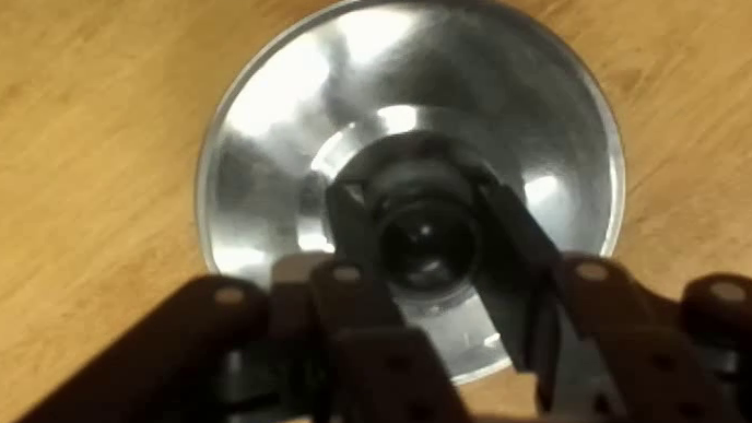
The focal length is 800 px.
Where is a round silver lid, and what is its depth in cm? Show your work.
Position in the image: (433, 62)
Edge pixels: (204, 148), (610, 112)
Size in the image = √((610 − 204)² + (148 − 112)²) = 408 px
Real size ≈ 8.9 cm
Depth = focal length × real size / size in the image = 800 × 8.9 / 408 = 17.5 cm
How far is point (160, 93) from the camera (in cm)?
20.5
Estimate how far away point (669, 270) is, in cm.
22.2
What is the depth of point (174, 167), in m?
0.21
